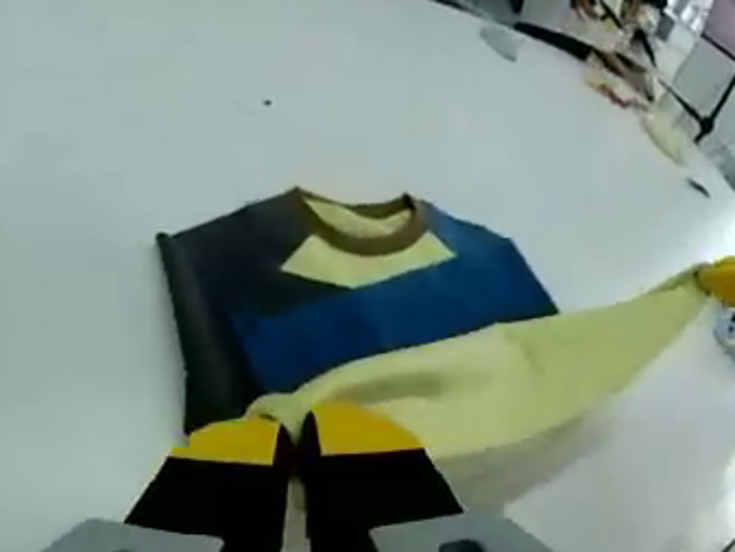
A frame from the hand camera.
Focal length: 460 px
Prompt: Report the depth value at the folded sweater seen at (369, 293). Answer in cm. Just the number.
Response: 36.0

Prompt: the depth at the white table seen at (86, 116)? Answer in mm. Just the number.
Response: 350

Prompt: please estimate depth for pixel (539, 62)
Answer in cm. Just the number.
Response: 109.6

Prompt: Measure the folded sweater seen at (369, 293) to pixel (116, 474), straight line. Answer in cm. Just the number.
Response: 22.3

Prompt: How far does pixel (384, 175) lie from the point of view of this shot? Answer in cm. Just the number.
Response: 47.3

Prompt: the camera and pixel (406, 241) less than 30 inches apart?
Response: Yep

